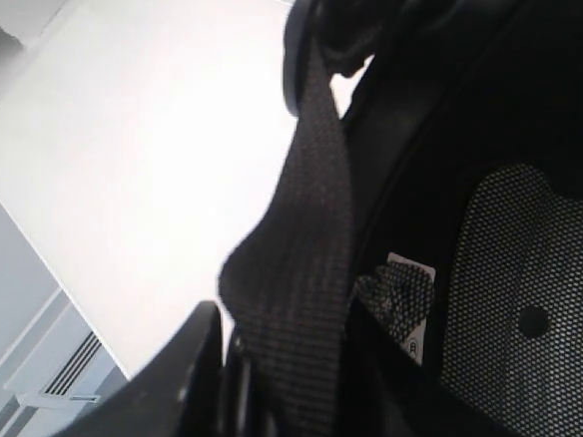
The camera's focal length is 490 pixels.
Question: Please give distance of point (422, 430) from point (528, 249).
(A) 14.0 centimetres (B) 28.2 centimetres (C) 57.1 centimetres
Answer: A

Question: quick q: point (511, 338) under 24 centimetres from the cam?
(A) Yes (B) No
Answer: A

Question: What is the depth value of point (435, 252)?
(A) 34.1 centimetres (B) 17.7 centimetres
Answer: B

Question: For this image, is the camera closer to point (528, 249) or not, when compared with point (422, 430)?
(A) No (B) Yes
Answer: A

Question: Range to point (451, 379)?
(A) 18.3 centimetres (B) 30.5 centimetres
Answer: A

Question: How much distance separates the camera from point (573, 276)?
(A) 18.5 centimetres (B) 31.5 centimetres
Answer: A

Question: I'd like the distance from the camera to point (560, 435).
(A) 35.9 centimetres (B) 17.8 centimetres
Answer: B

